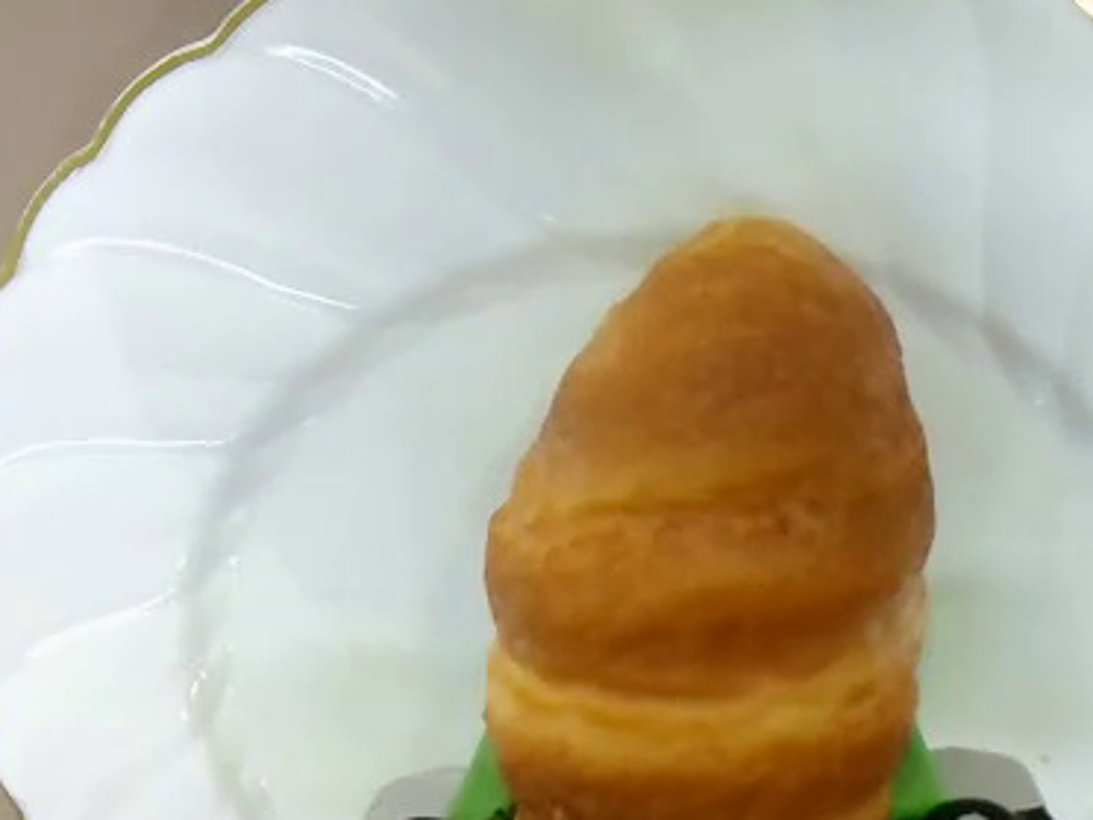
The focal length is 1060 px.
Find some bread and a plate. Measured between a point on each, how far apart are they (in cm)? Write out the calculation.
Bread: at (712, 527), depth ≈ 9.2 cm
Plate: at (280, 327), depth ≈ 10.5 cm
Difference in the image plane ≈ 4.9 cm
Depth difference = 10.5 - 9.2 = 1.3 cm
Straight-line distance = sqrt(difference in the image plane^2 + depth difference^2) = sqrt(4.9^2 + 1.3^2) = 5.1 cm
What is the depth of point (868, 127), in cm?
9.5
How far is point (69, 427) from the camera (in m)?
0.110
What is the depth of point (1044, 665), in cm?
12.2
